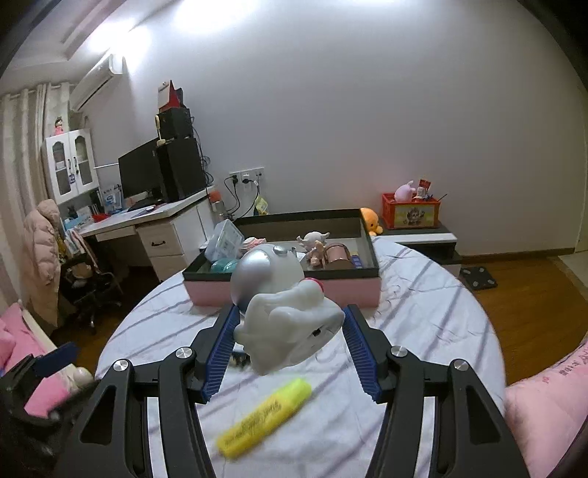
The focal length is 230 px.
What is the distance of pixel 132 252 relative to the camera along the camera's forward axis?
6.680 ft

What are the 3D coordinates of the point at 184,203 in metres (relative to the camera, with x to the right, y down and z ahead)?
(-0.583, -0.269, 1.152)

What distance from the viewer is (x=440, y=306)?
241mm

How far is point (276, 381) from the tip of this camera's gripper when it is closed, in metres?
0.118

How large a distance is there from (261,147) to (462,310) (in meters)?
1.379

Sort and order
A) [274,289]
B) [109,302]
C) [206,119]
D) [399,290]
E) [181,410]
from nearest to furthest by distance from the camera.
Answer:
[181,410]
[274,289]
[399,290]
[206,119]
[109,302]

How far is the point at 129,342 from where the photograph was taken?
25.9cm

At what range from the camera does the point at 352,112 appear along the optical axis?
112.4 centimetres

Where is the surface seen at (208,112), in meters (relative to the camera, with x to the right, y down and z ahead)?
(-0.543, -0.936, 1.249)

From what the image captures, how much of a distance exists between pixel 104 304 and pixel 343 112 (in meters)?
2.365

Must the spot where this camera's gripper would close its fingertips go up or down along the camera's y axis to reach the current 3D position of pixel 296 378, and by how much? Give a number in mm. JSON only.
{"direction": "down", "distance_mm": 90}

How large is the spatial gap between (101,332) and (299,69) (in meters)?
2.311

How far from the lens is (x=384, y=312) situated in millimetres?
261

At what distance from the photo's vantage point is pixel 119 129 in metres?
1.380

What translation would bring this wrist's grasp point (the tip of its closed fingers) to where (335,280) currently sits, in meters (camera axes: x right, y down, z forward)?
(0.055, -0.002, 0.139)

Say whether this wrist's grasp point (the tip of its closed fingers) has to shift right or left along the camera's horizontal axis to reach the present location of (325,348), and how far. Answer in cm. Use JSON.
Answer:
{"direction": "right", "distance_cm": 3.8}

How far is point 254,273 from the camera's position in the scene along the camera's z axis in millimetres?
116

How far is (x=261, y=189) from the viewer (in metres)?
1.454

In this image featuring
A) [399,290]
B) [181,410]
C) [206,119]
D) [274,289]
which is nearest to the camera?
[181,410]

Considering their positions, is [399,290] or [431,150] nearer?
[399,290]

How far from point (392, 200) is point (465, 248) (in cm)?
76.1

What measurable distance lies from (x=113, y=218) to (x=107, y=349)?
169.3 centimetres

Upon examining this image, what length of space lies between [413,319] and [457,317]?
0.061 m

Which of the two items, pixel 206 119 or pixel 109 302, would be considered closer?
pixel 206 119

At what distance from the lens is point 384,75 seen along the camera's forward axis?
96.5 centimetres

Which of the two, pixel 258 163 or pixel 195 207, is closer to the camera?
pixel 195 207

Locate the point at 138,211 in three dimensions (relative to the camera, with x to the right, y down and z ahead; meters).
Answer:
(-0.992, -0.263, 1.241)
